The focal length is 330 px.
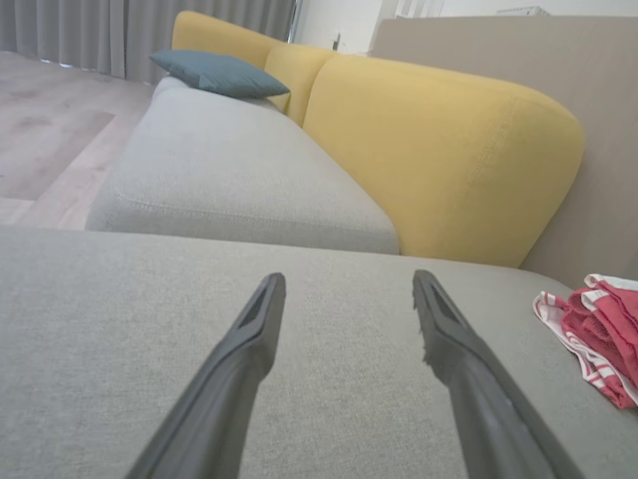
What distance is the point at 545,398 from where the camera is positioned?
27.2 centimetres

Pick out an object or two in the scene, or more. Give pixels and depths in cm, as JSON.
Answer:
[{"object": "teal pillow", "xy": [220, 73], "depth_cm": 148.7}]

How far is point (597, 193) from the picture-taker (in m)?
0.651

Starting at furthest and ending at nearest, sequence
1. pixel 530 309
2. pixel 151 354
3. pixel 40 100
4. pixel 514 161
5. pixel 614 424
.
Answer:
pixel 40 100 > pixel 514 161 > pixel 530 309 > pixel 614 424 > pixel 151 354

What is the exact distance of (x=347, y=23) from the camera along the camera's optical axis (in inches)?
78.59

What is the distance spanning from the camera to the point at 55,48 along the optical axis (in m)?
2.853

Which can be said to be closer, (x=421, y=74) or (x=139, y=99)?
(x=421, y=74)

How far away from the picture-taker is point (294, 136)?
1083mm

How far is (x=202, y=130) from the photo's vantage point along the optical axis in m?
0.804

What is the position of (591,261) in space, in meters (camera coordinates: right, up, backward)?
(0.594, -0.047, -0.647)

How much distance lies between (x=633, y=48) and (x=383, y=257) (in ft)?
2.343

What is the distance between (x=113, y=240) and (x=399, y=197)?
23.68 inches

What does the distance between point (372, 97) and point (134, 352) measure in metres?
0.946

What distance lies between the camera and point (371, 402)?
0.227 m

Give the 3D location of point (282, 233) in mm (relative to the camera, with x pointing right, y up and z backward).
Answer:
(-64, 10, -578)

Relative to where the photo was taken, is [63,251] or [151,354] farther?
[63,251]

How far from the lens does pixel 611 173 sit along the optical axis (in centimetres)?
63.0

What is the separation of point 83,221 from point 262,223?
28.60 inches
